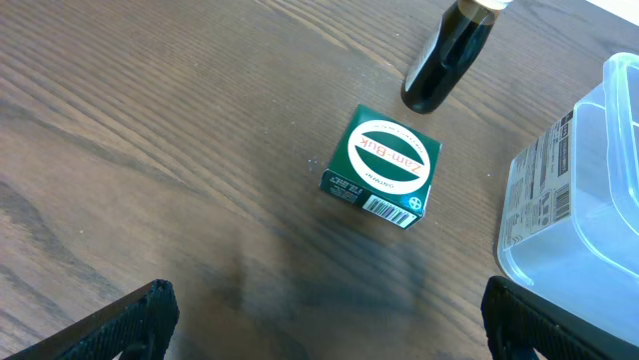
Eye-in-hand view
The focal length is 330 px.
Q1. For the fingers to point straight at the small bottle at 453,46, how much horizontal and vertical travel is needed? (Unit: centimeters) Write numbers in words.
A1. Right by nine centimetres, up by six centimetres.

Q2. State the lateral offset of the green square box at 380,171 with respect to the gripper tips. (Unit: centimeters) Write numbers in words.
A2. Right by four centimetres.

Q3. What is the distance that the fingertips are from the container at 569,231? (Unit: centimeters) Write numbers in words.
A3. Fourteen centimetres.

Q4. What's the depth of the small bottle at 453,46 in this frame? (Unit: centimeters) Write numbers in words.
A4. Twenty-two centimetres.

